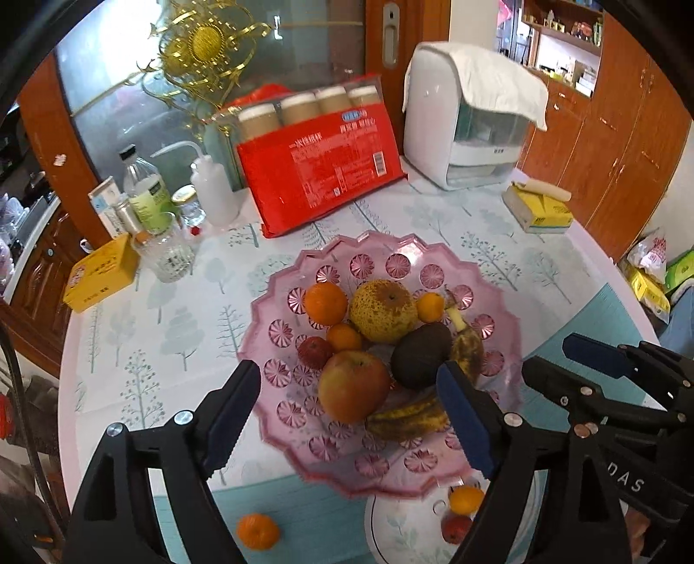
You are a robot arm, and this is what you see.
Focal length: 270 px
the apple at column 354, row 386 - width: 6.9 centimetres
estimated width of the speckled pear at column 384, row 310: 6.6 centimetres
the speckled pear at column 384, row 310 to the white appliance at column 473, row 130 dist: 37.5 centimetres
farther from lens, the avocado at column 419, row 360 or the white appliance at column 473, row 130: The white appliance
